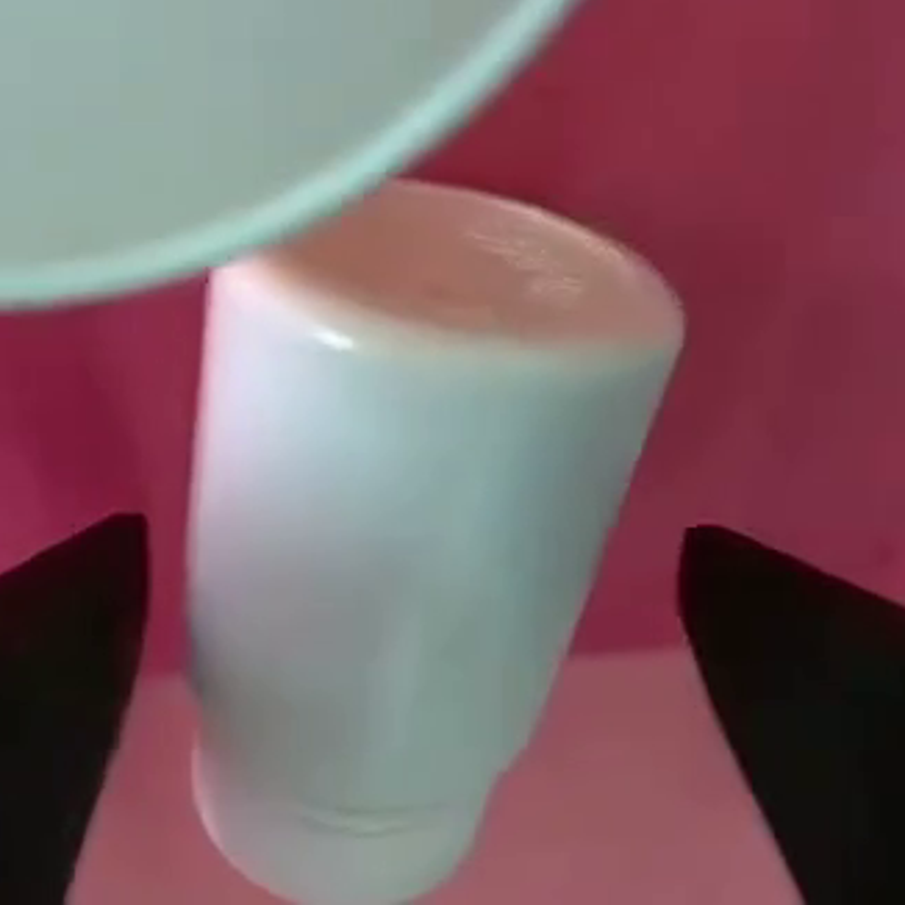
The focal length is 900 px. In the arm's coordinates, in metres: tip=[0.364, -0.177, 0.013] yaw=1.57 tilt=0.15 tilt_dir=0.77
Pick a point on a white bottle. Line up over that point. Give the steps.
White bottle: pixel (426, 517)
Spot straight below the gripper: (430, 570)
Error right in the picture ≈ -0.006 m
Error up in the picture ≈ 0.023 m
Picture right, in the arm's axes = (cos(yaw), sin(yaw)) = (cos(1.57), sin(1.57)) = (0.001, 1.000)
Picture up, in the arm's axes = (-sin(yaw), cos(yaw)) = (-1.000, 0.001)
Move = error right * picture right + error up * picture up = -0.006 * (0.001, 1.000) + 0.023 * (-1.000, 0.001) = (-0.023, -0.006) m
New position = tip + move = (0.364, -0.177) + (-0.023, -0.006) = (0.341, -0.183) m
Distance to move = sqrt((-0.023)^2 + (-0.006)^2) = 0.024 m
Lined up before the move (within 0.02 m)? 0.024 >= 0.02, so no
